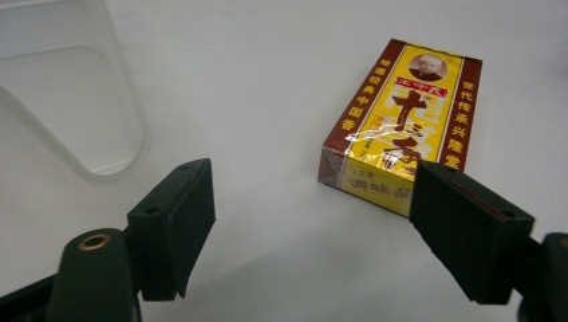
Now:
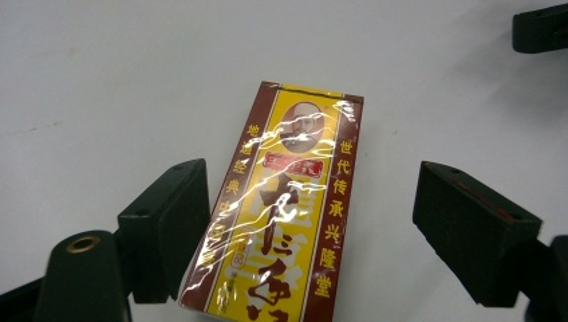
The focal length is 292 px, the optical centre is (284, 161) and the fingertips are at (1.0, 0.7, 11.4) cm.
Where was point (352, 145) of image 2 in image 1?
[474, 85]
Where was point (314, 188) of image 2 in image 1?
[440, 103]
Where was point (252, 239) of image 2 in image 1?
[386, 121]
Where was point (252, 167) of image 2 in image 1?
[385, 82]
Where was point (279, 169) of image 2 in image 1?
[409, 87]
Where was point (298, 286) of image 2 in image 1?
[428, 156]
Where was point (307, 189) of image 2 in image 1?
[434, 102]
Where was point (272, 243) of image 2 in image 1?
[404, 127]
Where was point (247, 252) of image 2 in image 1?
[382, 128]
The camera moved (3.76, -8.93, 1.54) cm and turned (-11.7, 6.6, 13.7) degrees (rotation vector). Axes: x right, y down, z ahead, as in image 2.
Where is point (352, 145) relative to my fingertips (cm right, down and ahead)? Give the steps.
Same point in image 1: (474, 85)
Lens distortion: small
Without the rotation = (474, 85) rotated by (11.7, -6.6, -13.7) degrees = (414, -17)
Parallax in y = -17 − 145 = -162 px
Pixels from centre = -17 − 161 = -178 px
Depth = (focal length × move down − pixels from centre × move ahead) ÷ parallax = (292 × (-8.93) − (-178) × 1.54) ÷ (-162) = (-2607.56 − (-274.12)) ÷ (-162) = -2333.44 ÷ (-162) = 14.4 cm
Right of the camera = (x − centre x) × depth ÷ focal length = (352 − 284) × 14.4 ÷ 292 = 3.4 cm
Down from the camera = (y − centre y) × depth ÷ focal length = (145 − 161) × 14.4 ÷ 292 = -0.8 cm
Offset = (right, down, depth) − fingertips = (3.4, -0.8, 14.4) − (1.0, 0.7, 11.4) = (2.4, -1.5, 3.0) cm
Is that point where the fingertips would close? no
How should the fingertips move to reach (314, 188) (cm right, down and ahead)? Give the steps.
Same point in image 1: (440, 103)
Lens distortion: small
Without the rotation = (440, 103) rotated by (11.7, -6.6, -13.7) degrees = (384, 10)
Parallax in y = 10 − 188 = -178 px
Pixels from centre = 10 − 161 = -151 px
Depth = (focal length × move down − pixels from centre × move ahead) ÷ parallax = (292 × (-8.93) − (-151) × 1.54) ÷ (-178) = (-2607.56 − (-232.54)) ÷ (-178) = -2375.02 ÷ (-178) = 13.3 cm
Right of the camera = (x − centre x) × depth ÷ focal length = (314 − 284) × 13.3 ÷ 292 = 1.4 cm
Down from the camera = (y − centre y) × depth ÷ focal length = (188 − 161) × 13.3 ÷ 292 = 1.2 cm
Offset = (right, down, depth) − fingertips = (1.4, 1.2, 13.3) − (1.0, 0.7, 11.4) = (0.4, 0.5, 1.9) cm
Is that point where the fingertips would close? no
